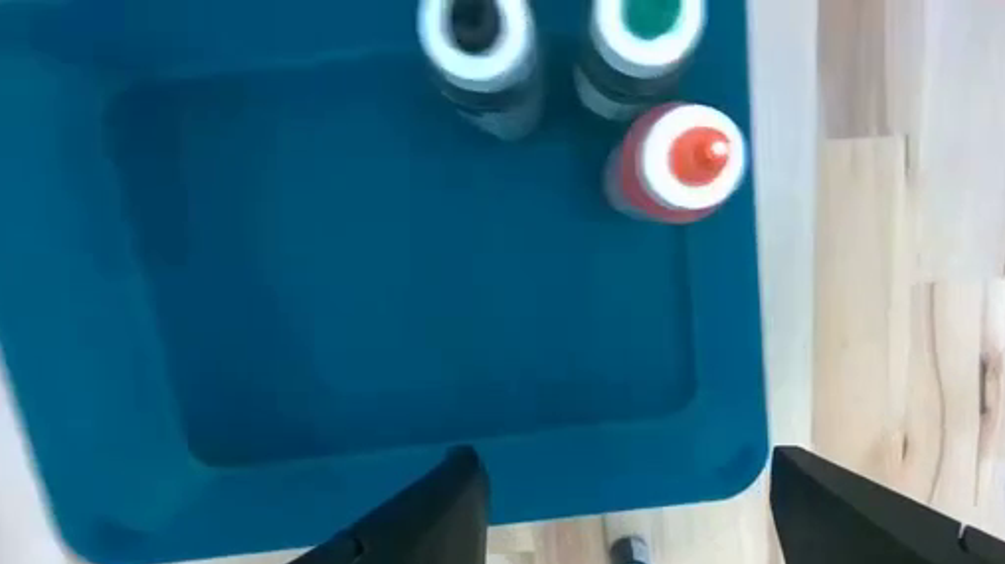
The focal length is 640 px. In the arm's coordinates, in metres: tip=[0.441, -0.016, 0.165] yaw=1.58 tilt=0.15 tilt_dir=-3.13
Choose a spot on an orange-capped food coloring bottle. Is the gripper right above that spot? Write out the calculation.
Orange-capped food coloring bottle: at (679, 157)
Spot straight below the gripper: (594, 318)
Offset right in the picture ~ 0.018 m
Offset up in the picture ~ 0.058 m
Picture right, in the arm's axes = (cos(yaw), sin(yaw)) = (cos(1.58), sin(1.58)) = (-0.009, 1.000)
Picture up, in the arm's axes = (-sin(yaw), cos(yaw)) = (-1.000, -0.009)
Move = offset right * picture right + offset up * picture up = 0.018 * (-0.009, 1.000) + 0.058 * (-1.000, -0.009) = (-0.058, 0.017) m
Target = tip + move = (0.441, -0.016) + (-0.058, 0.017) = (0.383, 0.001) m
Distance to move = sqrt((-0.058)**2 + 0.017**2) = 0.060 m
Lined up (within 0.02 m)? 0.060 >= 0.02, so no
